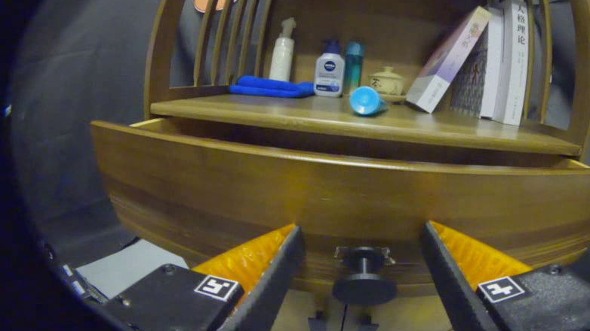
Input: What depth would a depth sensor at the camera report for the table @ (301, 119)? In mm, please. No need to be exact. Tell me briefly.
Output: Close to 211 mm.
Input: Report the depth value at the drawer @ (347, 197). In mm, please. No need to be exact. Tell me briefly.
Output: Roughly 135 mm from the viewpoint.
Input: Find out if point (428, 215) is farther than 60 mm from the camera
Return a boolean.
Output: True
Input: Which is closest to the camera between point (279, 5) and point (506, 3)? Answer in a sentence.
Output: Point (506, 3) is nearer.
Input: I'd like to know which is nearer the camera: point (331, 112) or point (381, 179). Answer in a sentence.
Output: Point (381, 179) is nearer the lens.
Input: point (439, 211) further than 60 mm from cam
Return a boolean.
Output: True
